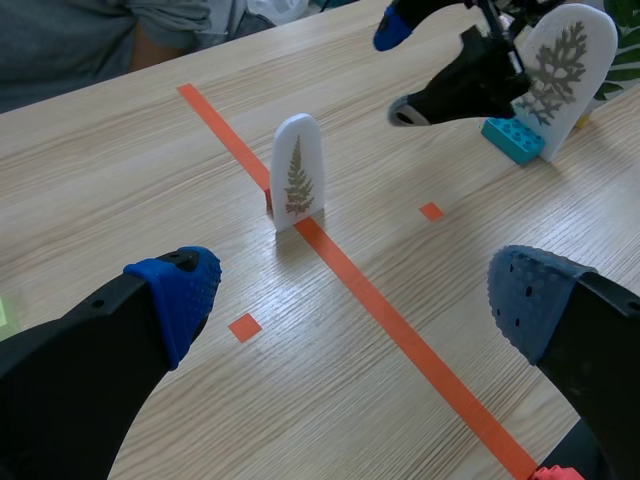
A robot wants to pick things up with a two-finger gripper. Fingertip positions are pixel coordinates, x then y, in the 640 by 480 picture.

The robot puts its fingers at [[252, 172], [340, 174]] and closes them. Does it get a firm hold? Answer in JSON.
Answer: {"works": false, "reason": "misses"}

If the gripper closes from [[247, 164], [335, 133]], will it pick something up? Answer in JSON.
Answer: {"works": true}

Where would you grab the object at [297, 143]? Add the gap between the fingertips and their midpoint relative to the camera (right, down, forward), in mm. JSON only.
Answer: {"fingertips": [[257, 177], [325, 126]], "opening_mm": 83, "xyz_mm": [-25, -81, 323]}

